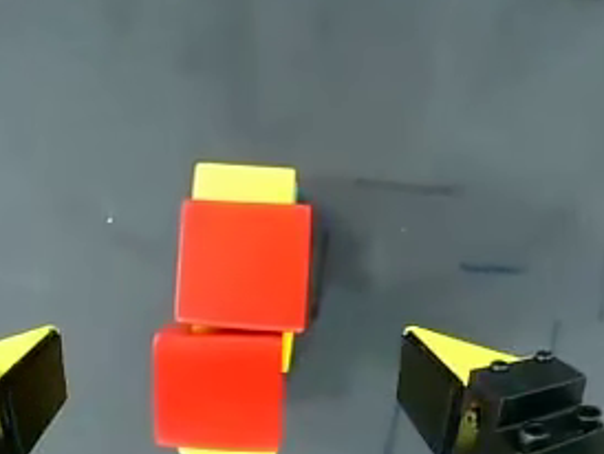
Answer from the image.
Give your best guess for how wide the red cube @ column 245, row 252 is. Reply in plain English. The physical width of the red cube @ column 245, row 252 comes out to 3.0 centimetres.
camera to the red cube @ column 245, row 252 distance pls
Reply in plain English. From where the picture was taken, the red cube @ column 245, row 252 is about 10.7 centimetres away.
